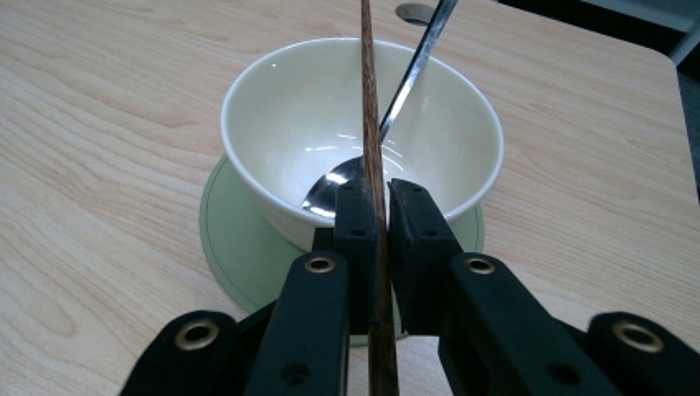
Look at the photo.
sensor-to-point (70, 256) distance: 0.176 metres
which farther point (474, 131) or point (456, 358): Point (474, 131)
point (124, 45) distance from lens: 0.288 metres
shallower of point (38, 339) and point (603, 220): Point (38, 339)
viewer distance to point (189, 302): 0.168 metres
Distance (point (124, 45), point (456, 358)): 0.335 metres
